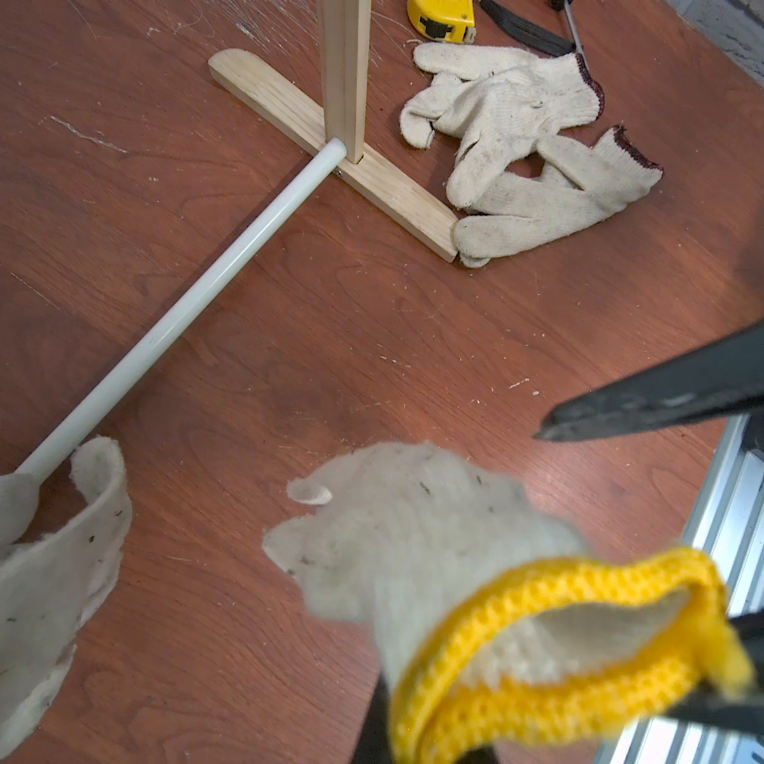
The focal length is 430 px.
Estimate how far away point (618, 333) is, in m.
0.364
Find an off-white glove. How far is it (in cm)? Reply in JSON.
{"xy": [592, 181], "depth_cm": 35.9}
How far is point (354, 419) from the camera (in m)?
0.303
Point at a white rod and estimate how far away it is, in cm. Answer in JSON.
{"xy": [142, 356], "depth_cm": 26.1}
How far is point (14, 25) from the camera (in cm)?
30.1
